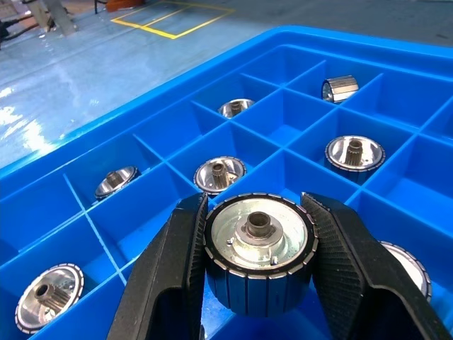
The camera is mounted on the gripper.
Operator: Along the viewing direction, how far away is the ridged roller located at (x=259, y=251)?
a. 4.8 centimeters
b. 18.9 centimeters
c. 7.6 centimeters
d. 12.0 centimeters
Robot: c
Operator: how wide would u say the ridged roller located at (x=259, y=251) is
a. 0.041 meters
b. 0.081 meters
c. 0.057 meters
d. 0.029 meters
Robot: d
